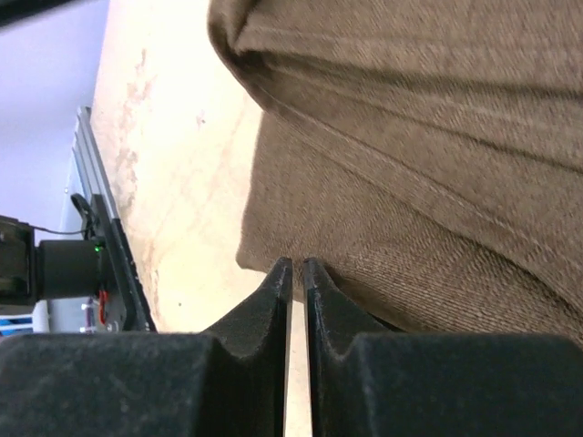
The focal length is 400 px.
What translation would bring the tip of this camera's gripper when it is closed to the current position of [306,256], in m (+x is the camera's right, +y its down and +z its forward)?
(0.004, -0.002, 0.010)

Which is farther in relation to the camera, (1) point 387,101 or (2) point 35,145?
(2) point 35,145

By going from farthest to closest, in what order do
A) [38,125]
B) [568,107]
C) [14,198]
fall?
[14,198], [38,125], [568,107]

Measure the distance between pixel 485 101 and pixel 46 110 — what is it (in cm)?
64.8

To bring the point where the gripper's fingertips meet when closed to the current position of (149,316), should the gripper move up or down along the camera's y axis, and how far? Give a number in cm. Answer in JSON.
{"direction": "down", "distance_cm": 7.0}

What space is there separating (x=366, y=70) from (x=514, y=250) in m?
0.076

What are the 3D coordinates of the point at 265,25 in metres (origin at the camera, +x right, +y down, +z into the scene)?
(-0.011, -0.081, 0.167)

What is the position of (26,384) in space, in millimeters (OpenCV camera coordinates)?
(-21, 13, 32)

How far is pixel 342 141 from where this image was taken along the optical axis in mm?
147

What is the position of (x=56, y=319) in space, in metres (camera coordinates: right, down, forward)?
(-0.379, 0.162, 0.639)

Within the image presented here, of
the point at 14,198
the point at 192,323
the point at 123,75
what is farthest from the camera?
the point at 14,198

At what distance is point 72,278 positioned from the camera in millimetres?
401

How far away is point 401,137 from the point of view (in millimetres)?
132

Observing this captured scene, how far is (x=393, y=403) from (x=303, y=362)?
158 millimetres

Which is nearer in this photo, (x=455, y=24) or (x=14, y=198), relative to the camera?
(x=455, y=24)

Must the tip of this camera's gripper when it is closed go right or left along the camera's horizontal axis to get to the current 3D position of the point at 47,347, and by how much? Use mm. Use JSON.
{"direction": "left", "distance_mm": 23}

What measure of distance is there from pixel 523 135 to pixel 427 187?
0.030 metres

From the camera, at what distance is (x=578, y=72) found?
3.51 inches

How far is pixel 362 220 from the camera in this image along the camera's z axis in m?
0.141

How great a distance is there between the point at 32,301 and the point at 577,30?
0.440 metres

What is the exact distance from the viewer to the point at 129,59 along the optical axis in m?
0.421

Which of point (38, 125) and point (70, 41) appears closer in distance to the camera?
point (70, 41)

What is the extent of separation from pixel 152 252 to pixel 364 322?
0.299 meters

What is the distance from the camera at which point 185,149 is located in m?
0.297

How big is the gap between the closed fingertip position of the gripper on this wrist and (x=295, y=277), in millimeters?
12

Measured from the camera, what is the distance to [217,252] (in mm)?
252

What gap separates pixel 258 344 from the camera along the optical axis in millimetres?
68
